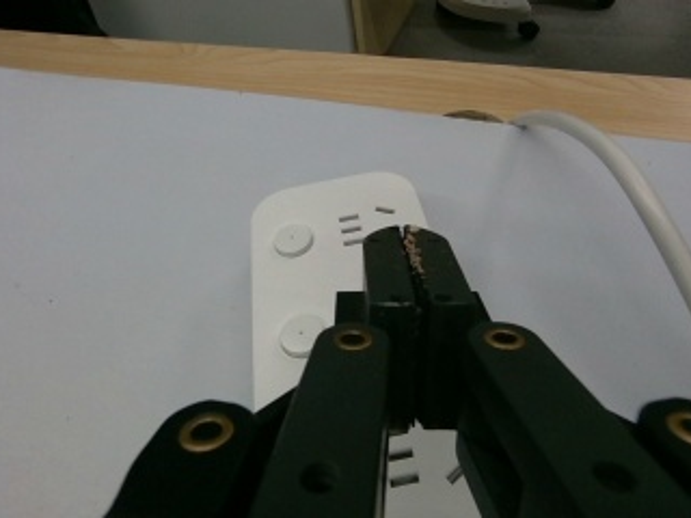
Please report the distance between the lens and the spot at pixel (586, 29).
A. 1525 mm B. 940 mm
A
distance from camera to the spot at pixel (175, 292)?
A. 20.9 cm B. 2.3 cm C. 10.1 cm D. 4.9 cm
A
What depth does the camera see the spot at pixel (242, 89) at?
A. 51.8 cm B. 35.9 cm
B
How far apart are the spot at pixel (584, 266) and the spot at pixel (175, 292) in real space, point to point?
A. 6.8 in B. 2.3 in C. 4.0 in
A
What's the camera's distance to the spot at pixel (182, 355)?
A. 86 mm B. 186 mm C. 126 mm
B
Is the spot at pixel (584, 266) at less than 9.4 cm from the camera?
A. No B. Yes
A
